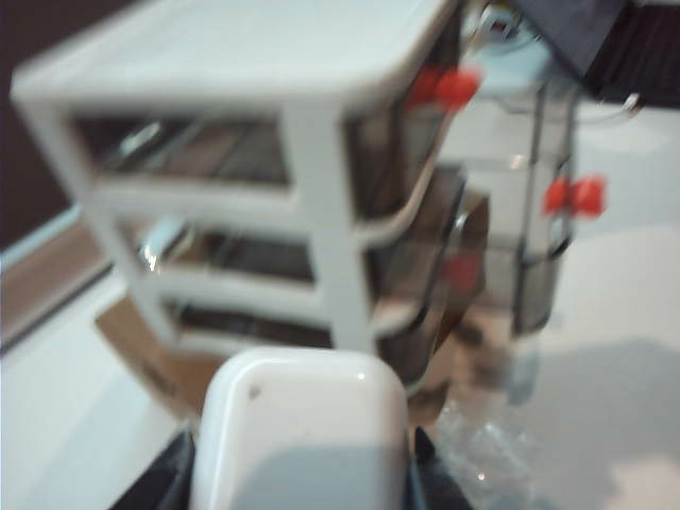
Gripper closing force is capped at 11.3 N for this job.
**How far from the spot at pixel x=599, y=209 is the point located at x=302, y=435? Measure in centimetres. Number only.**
17.4

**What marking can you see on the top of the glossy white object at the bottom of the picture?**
A small dark spot

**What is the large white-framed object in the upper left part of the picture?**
A small drawer unit

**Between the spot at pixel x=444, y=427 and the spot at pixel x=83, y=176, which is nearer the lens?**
spot at pixel x=83, y=176

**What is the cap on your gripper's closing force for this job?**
11.3 N

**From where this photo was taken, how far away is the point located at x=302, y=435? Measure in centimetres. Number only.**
8.8

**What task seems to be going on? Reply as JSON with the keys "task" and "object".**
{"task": "holding or moving an object near a drawer unit", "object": "glossy white rounded item"}

